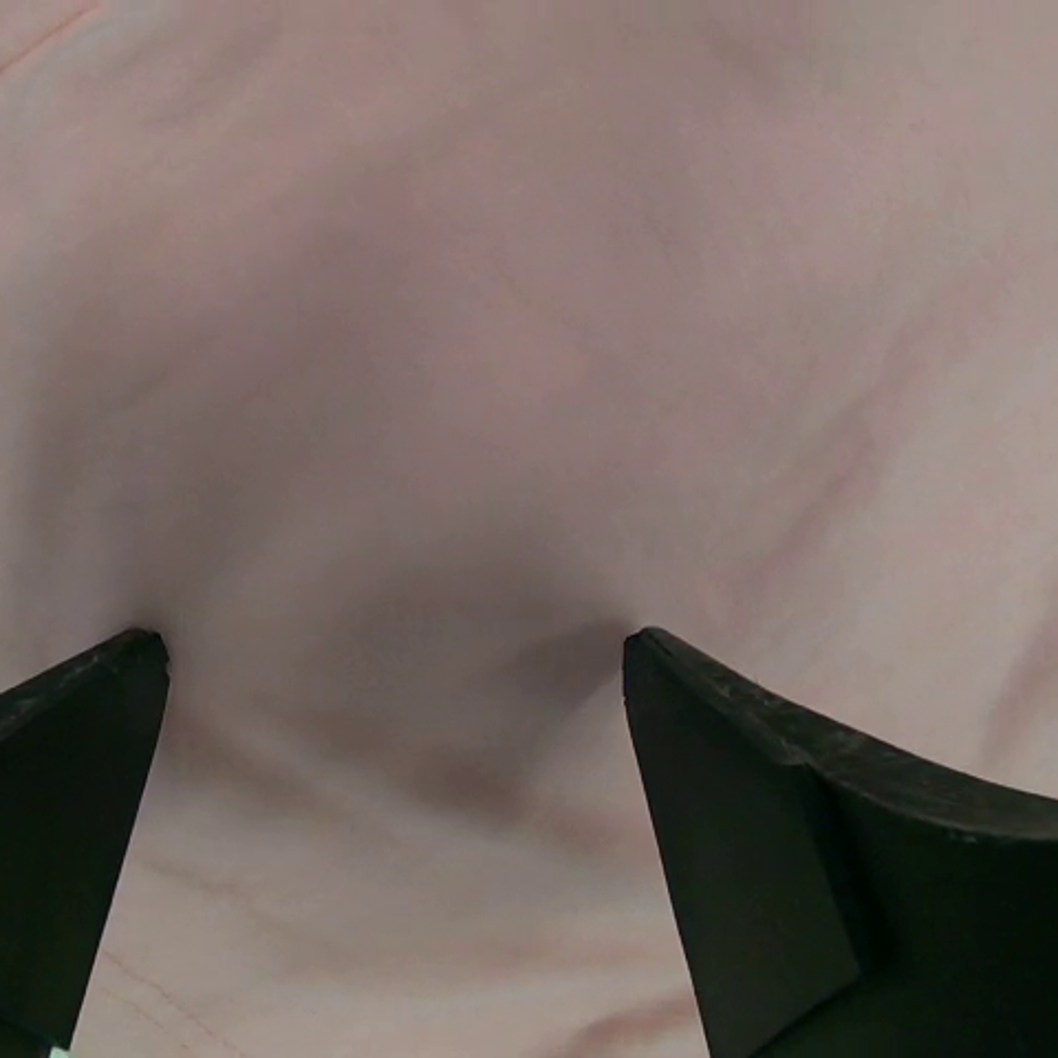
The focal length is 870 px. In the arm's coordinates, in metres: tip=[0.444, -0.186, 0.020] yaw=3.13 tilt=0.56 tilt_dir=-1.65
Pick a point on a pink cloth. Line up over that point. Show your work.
Pink cloth: at (400, 353)
Spot straight below the gripper: (384, 627)
Error right in the picture ≈ 0.003 m
Error up in the picture ≈ 0.048 m
Picture right, in the arm's axes = (cos(yaw), sin(yaw)) = (cos(3.13), sin(3.13)) = (-1.000, 0.012)
Picture up, in the arm's axes = (-sin(yaw), cos(yaw)) = (-0.012, -1.000)
Move = error right × picture right + error up × picture up = 0.003 × (-1.000, 0.012) + 0.048 × (-0.012, -1.000) = (-0.004, -0.048) m
Target = tip + move = (0.444, -0.186) + (-0.004, -0.048) = (0.440, -0.234) m
Distance to move = √((-0.004)² + (-0.048)²) = 0.048 m
Lined up before moving (within 0.02 m)? 0.048 ≥ 0.02, so no
